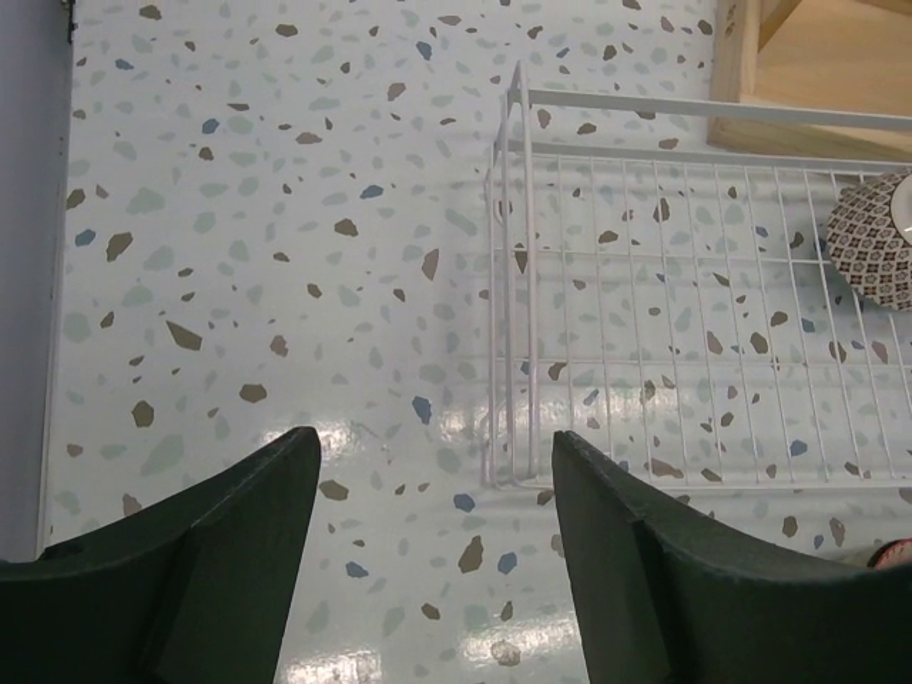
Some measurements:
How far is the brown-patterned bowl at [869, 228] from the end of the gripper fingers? The separation between the fingertips and the brown-patterned bowl at [869, 228] measures 0.413m.
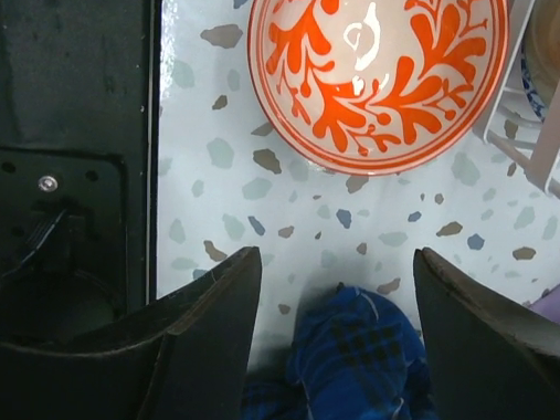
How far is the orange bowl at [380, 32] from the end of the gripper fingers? The separation between the fingertips and the orange bowl at [380, 32] measures 0.135m.
